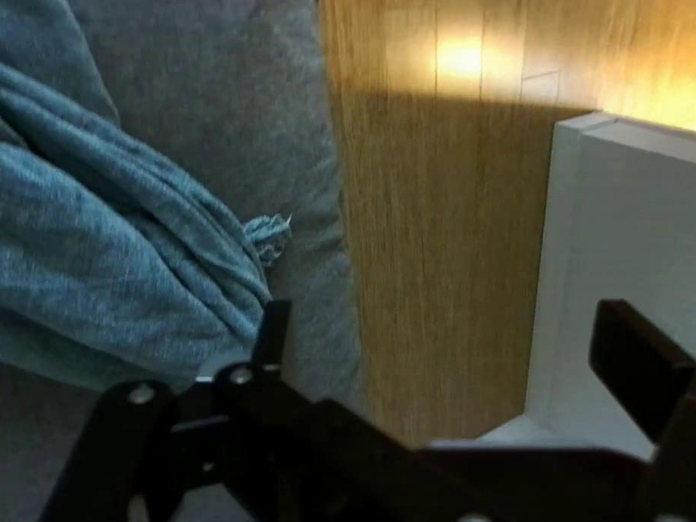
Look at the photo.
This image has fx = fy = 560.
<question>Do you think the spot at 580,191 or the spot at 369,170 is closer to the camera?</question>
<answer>The spot at 369,170.</answer>
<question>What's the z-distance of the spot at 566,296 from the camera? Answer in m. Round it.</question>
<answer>About 1.6 m.</answer>
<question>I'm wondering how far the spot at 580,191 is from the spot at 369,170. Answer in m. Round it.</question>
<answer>About 0.6 m.</answer>
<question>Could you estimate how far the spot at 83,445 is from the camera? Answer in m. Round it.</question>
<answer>About 0.1 m.</answer>
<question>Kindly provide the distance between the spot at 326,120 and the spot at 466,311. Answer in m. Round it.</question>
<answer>About 1.1 m.</answer>
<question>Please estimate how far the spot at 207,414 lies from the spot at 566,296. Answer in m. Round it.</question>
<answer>About 1.6 m.</answer>
